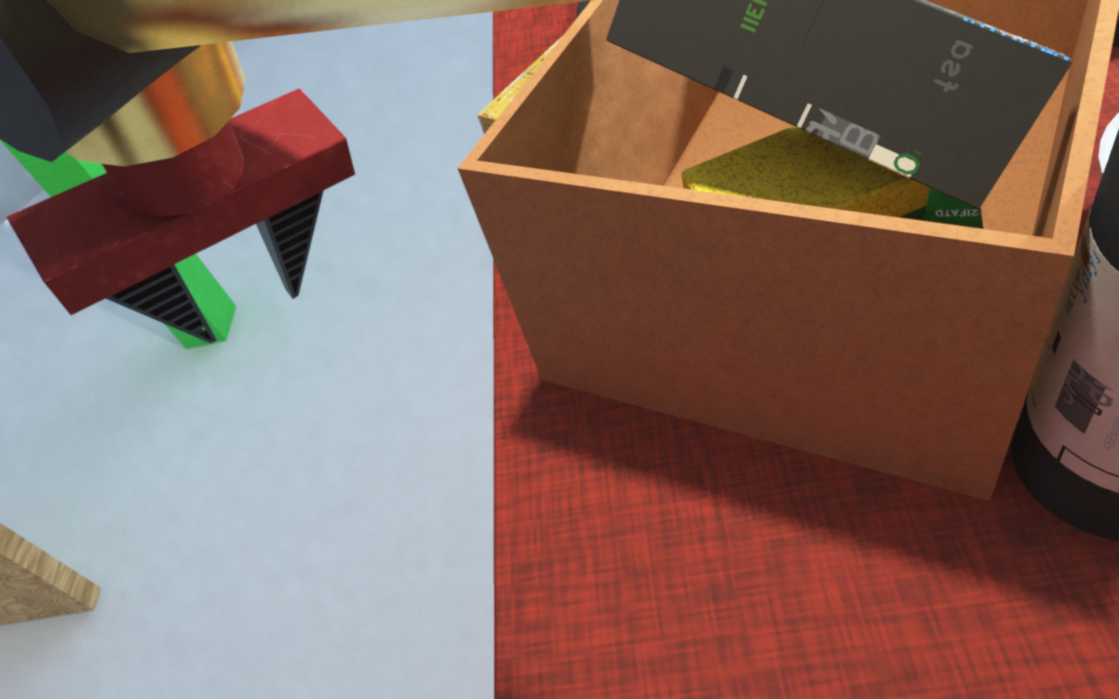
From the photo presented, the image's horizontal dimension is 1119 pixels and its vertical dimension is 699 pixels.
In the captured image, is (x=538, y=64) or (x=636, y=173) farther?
(x=538, y=64)

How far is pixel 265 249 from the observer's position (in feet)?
6.946

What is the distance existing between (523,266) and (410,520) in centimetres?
113.4

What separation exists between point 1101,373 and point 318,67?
2.766 meters

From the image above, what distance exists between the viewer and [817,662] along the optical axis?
0.374 meters

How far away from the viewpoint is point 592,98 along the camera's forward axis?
483 millimetres

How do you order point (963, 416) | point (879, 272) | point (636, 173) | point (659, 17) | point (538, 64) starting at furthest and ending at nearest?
point (538, 64) > point (636, 173) > point (659, 17) > point (963, 416) > point (879, 272)

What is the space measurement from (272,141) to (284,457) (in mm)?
1358

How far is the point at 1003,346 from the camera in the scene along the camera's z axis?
0.323 meters

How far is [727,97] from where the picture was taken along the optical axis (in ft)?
2.177

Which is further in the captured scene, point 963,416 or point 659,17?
point 659,17

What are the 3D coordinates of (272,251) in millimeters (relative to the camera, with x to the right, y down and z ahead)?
(-157, -54, 444)

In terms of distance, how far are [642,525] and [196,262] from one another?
5.527ft

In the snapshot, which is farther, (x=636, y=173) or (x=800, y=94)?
(x=636, y=173)

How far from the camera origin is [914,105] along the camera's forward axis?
14.03 inches

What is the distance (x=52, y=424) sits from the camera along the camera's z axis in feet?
6.131

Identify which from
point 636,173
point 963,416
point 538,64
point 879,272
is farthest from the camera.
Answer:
point 538,64

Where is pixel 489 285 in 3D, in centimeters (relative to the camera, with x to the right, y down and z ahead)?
(-15.7, -14.5, 183.4)

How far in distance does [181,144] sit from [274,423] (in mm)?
1480

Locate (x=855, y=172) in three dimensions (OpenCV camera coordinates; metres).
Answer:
(0.152, -0.091, 0.417)

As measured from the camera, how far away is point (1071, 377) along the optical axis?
1.102 ft

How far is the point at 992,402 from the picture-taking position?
0.350 meters

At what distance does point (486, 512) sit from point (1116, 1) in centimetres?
123.9
